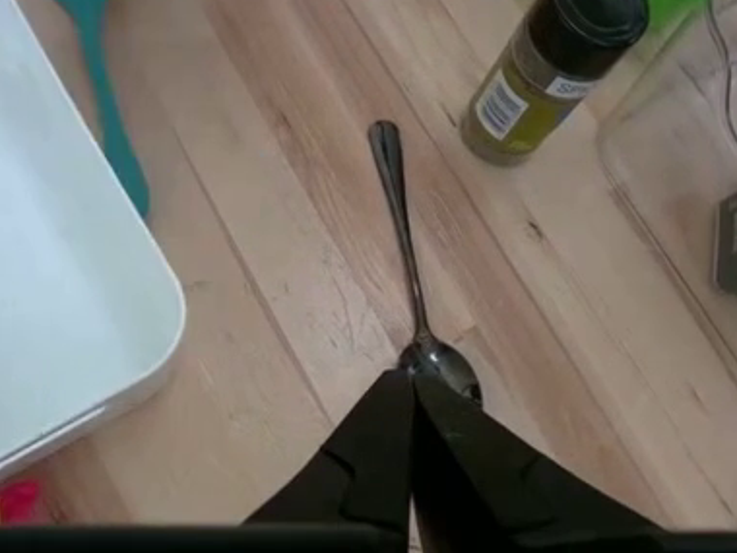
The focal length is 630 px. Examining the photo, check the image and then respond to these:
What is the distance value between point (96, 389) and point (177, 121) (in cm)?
13.8

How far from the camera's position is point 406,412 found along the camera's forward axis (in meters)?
0.086

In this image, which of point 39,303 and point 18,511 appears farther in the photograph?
point 39,303

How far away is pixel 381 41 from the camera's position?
0.357 m

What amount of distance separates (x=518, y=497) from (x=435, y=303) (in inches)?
9.96

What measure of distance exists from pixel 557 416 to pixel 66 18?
0.320 meters

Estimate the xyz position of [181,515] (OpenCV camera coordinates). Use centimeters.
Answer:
(-8.0, 10.1, 26.2)

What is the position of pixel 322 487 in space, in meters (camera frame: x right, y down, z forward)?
(-0.005, 0.022, 0.064)

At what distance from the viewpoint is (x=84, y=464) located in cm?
26.0

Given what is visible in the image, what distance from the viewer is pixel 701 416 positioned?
328 millimetres

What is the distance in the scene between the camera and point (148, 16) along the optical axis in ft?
1.085

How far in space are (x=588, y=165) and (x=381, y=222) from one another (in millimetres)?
129

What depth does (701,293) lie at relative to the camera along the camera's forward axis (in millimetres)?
350

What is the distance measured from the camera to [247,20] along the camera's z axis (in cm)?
34.3

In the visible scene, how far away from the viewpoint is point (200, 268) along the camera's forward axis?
0.296 meters

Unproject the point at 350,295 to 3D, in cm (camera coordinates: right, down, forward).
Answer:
(-0.9, 1.0, 30.7)

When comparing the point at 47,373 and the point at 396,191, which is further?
the point at 396,191

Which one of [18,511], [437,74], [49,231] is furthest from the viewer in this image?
[437,74]

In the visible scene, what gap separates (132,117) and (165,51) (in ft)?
0.140

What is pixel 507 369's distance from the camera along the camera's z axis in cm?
31.3

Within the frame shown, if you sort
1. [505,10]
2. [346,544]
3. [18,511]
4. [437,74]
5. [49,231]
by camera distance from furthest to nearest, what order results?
[505,10]
[437,74]
[49,231]
[18,511]
[346,544]

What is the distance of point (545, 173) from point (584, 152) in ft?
0.097

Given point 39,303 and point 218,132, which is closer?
point 39,303
